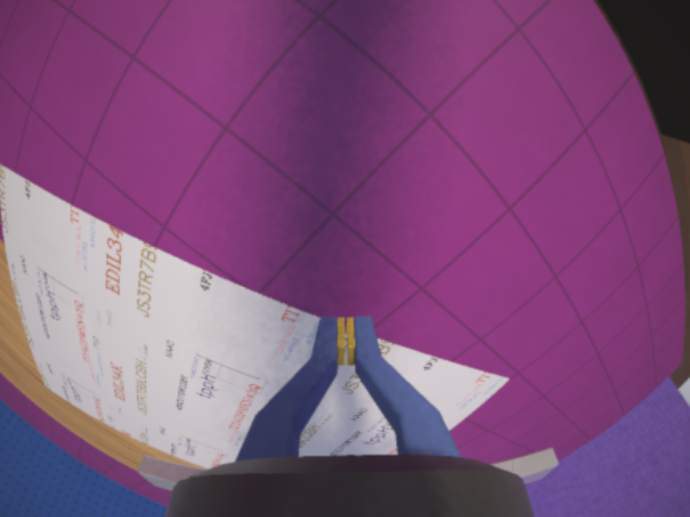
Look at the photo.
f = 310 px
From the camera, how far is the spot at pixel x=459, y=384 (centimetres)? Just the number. 14.9
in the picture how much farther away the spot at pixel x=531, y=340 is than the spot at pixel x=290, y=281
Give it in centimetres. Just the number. 2.0
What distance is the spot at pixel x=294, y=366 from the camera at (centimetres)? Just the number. 13.9
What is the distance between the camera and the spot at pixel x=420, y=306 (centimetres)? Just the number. 12.3
